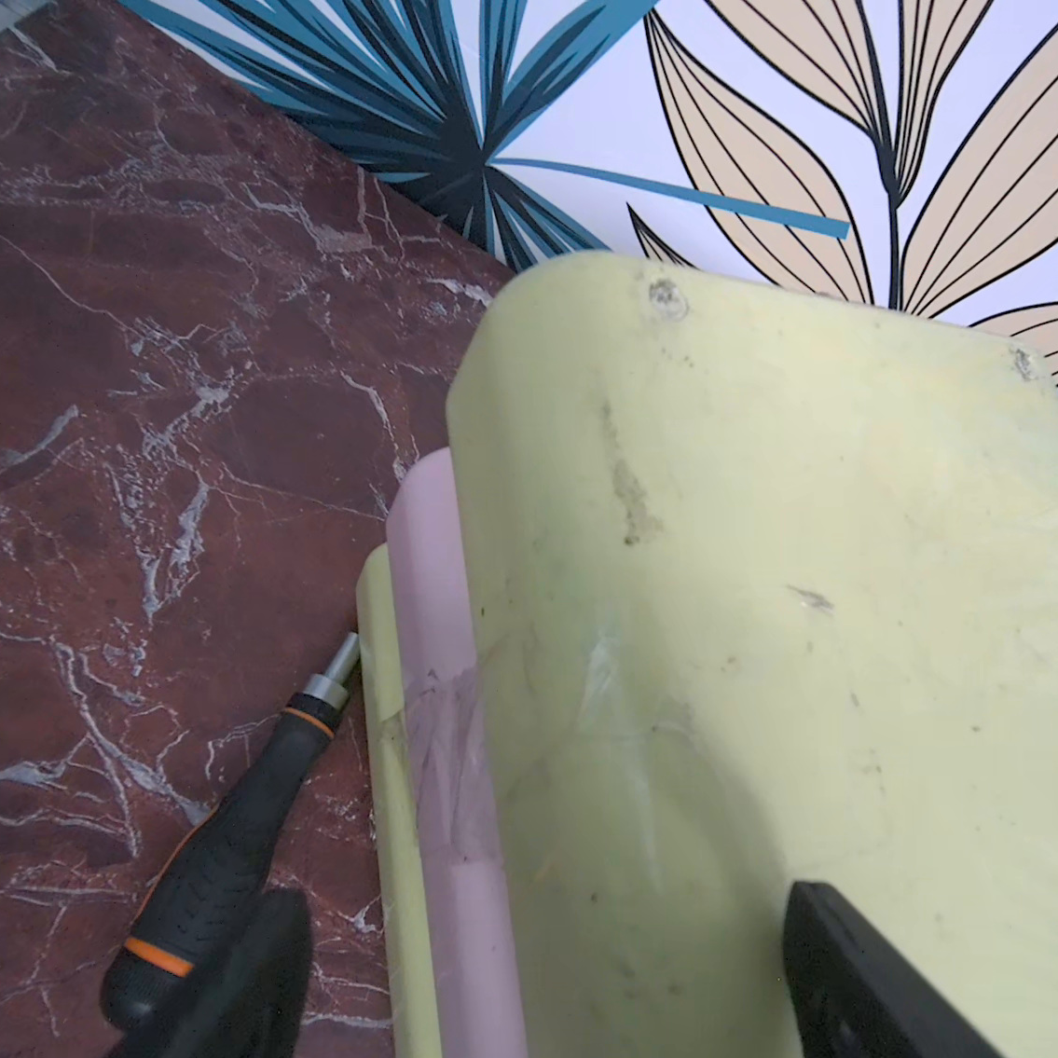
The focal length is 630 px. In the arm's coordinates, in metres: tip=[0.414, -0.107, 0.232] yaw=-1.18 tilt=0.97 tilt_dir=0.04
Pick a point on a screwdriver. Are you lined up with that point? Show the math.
Screwdriver: pixel (212, 875)
Spot straight below the gripper: (530, 909)
Offset right in the image ≈ -0.042 m
Offset up in the image ≈ 0.001 m
Image right, in the arm's axes = (cos(yaw), sin(yaw)) = (cos(-1.18), sin(-1.18)) = (0.381, -0.925)
Image up, in the arm's axes = (-sin(yaw), cos(yaw)) = (0.925, 0.381)
Move = offset right × image right + offset up × image up = -0.042 × (0.381, -0.925) + 0.001 × (0.925, 0.381) = (-0.015, 0.039) m
Target = tip + move = (0.414, -0.107) + (-0.015, 0.039) = (0.399, -0.068) m
Distance to move = √((-0.015)² + 0.039²) = 0.042 m
Lined up (within 0.02 m)? 0.042 ≥ 0.02, so no
